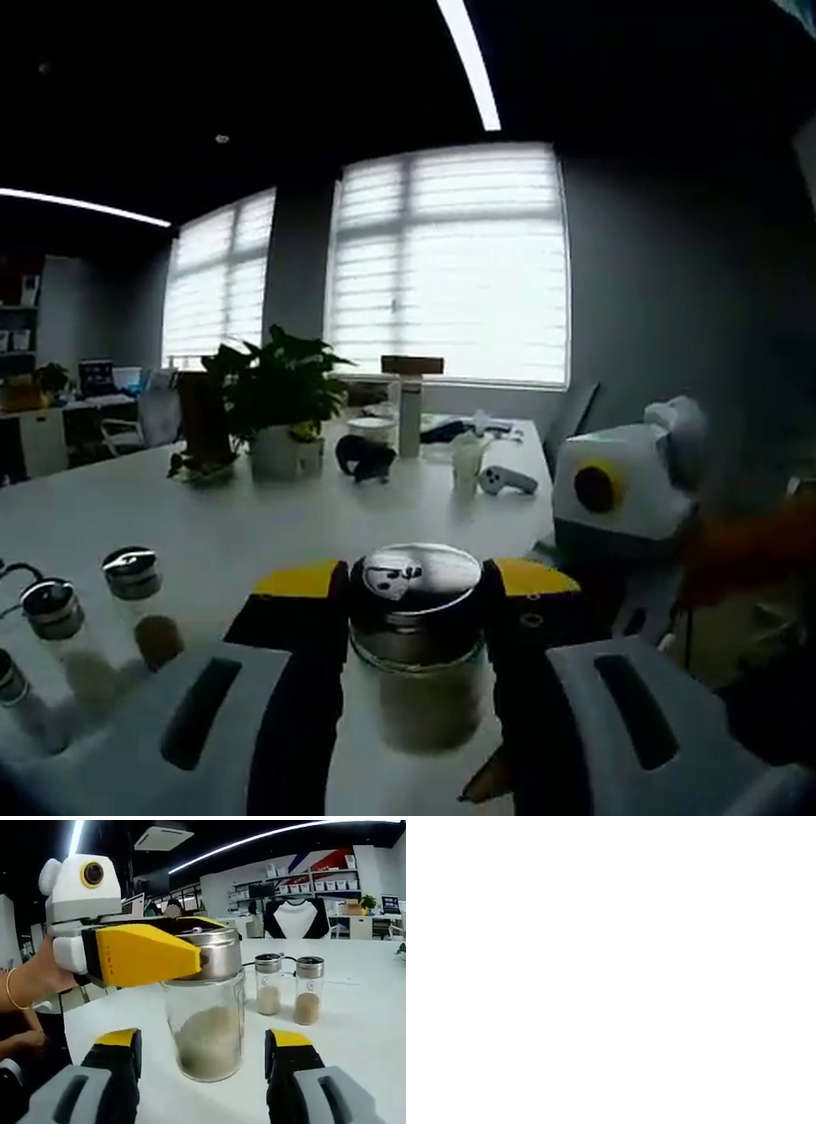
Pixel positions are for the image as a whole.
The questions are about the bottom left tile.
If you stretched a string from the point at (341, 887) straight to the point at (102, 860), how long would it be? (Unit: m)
5.03
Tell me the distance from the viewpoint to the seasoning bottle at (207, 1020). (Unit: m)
0.08
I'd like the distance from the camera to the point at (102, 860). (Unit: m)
0.12
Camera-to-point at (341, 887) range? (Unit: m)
3.04
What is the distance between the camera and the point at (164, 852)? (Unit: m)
3.75
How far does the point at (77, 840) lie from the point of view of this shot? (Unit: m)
1.65
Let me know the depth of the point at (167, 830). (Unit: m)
2.22
